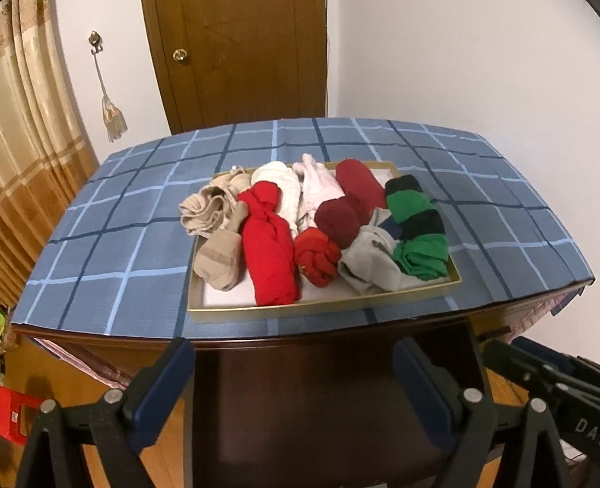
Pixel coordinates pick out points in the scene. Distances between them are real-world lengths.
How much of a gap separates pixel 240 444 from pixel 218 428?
0.118 ft

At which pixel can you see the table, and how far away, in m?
(127, 231), 0.350 m

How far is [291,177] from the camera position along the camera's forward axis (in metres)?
0.34

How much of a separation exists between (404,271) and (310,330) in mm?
111

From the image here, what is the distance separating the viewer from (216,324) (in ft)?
0.80

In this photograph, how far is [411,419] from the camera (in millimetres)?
268

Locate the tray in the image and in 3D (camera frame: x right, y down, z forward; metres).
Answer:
(387, 297), at (0.084, 0.050, 0.240)

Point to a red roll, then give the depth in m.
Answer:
(267, 250), 0.244 m

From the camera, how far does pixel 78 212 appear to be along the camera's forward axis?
15.95 inches

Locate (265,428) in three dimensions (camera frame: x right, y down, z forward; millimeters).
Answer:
(-42, 229, 270)

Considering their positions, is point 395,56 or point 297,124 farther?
point 395,56

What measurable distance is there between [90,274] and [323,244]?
32.7 centimetres

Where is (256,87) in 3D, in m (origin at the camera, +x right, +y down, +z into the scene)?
(-0.207, -0.791, 1.151)

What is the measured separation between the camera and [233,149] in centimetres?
51.1

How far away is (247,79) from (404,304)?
1.27 metres

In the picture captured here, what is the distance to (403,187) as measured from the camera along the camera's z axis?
0.29 meters

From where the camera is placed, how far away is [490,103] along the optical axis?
547 millimetres

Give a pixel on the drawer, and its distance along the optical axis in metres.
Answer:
(321, 426), 0.272 metres

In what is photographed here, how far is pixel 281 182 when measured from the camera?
0.33 metres

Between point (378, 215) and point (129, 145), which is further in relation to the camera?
point (129, 145)
